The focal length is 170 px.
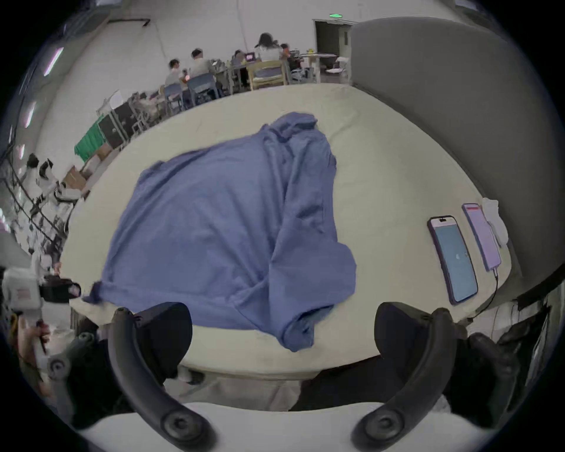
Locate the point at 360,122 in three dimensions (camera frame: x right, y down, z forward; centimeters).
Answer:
(27.9, -36.8, 48.0)

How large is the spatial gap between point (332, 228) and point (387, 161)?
26.4 centimetres

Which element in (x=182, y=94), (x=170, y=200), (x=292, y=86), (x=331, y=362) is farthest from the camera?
(x=182, y=94)

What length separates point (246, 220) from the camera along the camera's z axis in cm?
29.9

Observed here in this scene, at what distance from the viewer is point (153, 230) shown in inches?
12.46

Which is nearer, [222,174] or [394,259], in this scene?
[394,259]

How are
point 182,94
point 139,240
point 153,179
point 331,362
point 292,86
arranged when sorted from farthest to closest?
1. point 182,94
2. point 292,86
3. point 153,179
4. point 139,240
5. point 331,362

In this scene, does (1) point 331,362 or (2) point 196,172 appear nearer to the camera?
(1) point 331,362

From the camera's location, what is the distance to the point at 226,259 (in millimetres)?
263

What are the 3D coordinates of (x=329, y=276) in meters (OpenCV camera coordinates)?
(0.065, 0.069, 0.221)

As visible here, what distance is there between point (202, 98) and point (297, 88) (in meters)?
2.679

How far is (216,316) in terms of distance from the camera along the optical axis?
21.0 centimetres

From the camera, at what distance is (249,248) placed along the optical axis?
267mm

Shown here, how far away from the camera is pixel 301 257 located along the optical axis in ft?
0.772

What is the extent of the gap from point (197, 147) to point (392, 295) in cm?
68.5

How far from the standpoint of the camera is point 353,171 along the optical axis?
33.8 centimetres

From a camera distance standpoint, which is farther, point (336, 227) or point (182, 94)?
point (182, 94)

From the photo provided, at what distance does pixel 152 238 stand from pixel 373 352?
0.460 meters

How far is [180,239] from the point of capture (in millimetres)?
294

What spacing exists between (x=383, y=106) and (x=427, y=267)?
802 mm

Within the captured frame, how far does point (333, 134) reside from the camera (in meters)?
0.439

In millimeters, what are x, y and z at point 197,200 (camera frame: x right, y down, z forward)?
(-195, -59, 350)

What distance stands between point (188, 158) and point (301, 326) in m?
0.548
